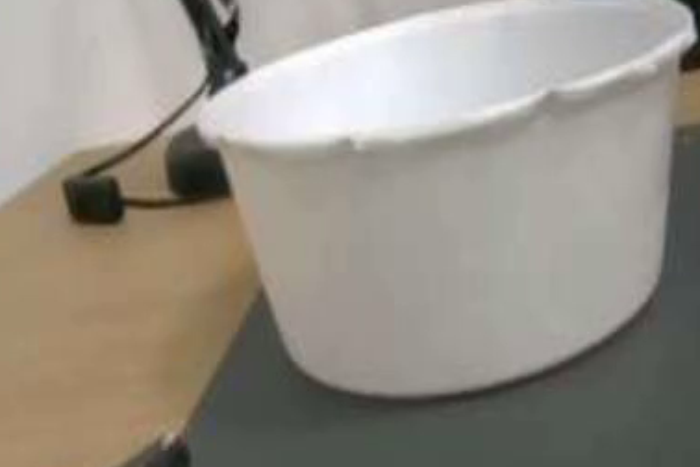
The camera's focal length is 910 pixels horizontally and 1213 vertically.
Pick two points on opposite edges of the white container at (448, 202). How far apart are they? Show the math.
True span ~ 18.6 cm
Edges: (255, 257), (670, 139)
Span in the image = sqrt((670 - 255)**2 + (257 - 139)**2) = 431 px
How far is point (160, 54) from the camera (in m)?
0.97
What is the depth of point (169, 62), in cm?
97.8
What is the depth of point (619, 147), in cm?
37.1
